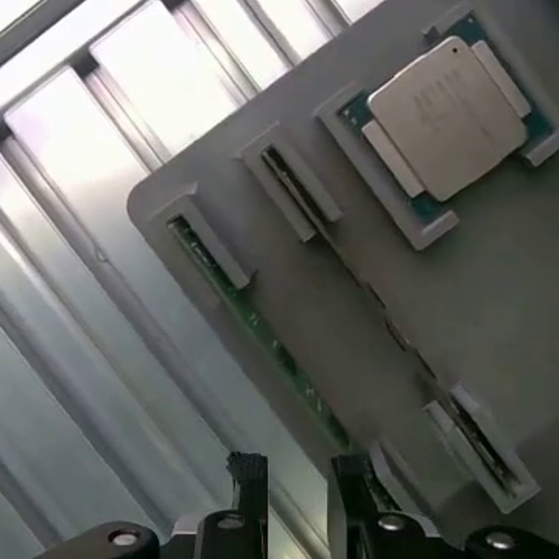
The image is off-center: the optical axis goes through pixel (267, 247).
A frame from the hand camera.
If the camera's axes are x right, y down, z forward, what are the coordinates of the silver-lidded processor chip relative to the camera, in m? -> [0.058, -0.042, 0.198]
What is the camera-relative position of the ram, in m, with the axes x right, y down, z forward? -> [0.000, 0.030, 0.202]
